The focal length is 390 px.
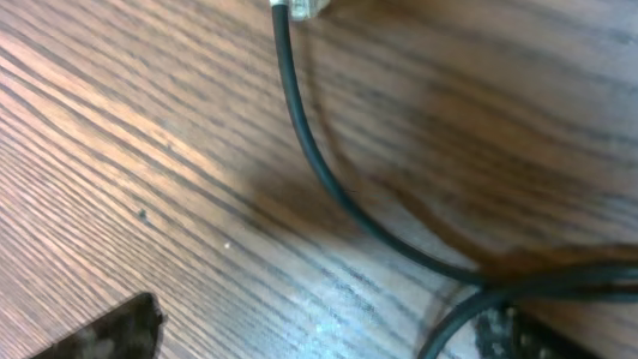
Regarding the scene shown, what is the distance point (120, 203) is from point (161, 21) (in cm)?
6.4

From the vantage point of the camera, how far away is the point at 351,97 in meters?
0.10

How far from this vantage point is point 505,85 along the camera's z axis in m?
0.09

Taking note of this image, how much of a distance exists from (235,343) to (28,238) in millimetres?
103

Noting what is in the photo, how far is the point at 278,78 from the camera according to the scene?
0.345ft

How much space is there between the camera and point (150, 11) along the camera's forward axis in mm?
116

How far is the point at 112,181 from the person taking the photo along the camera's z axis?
0.450 ft

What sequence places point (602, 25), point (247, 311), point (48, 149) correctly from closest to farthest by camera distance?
point (602, 25) < point (247, 311) < point (48, 149)

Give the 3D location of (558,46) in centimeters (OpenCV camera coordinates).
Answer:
(5.0, -2.8, 8.0)

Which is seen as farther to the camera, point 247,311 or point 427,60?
point 247,311

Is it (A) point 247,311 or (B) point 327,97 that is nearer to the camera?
(B) point 327,97

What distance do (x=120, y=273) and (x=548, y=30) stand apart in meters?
0.15

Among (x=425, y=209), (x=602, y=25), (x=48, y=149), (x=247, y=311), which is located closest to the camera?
(x=602, y=25)

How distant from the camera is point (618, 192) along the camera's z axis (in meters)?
0.08

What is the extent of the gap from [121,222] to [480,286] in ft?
0.39

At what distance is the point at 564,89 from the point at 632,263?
40mm

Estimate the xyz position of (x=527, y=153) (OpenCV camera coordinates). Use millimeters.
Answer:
(46, -6, 86)

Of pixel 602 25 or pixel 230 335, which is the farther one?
pixel 230 335

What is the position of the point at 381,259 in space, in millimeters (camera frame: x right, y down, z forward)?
(17, 21, 104)

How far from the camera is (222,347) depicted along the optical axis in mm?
133

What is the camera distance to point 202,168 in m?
0.12

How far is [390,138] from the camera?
0.10m

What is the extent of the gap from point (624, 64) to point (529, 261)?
4.6 cm
